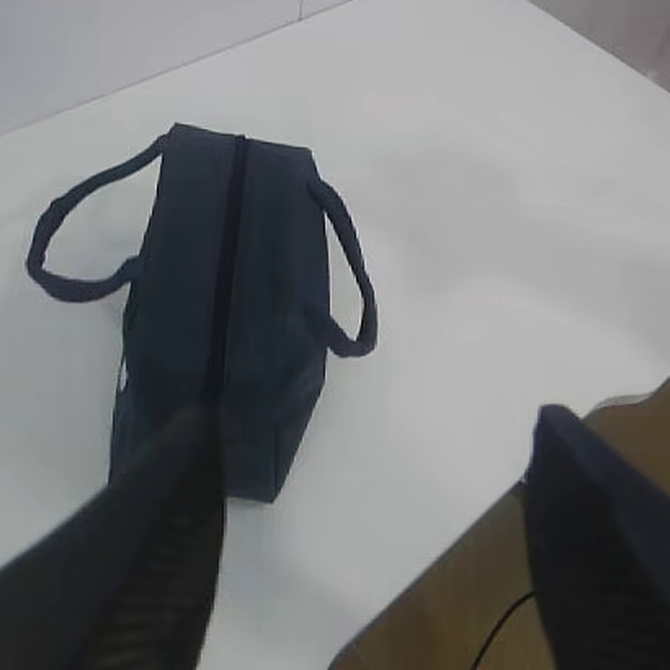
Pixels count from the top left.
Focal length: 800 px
With respect to the fingers, the lunch bag located at column 232, row 296 is located on the left.
The approach-axis offset between the TCP and the lunch bag located at column 232, row 296 is 346 millimetres.
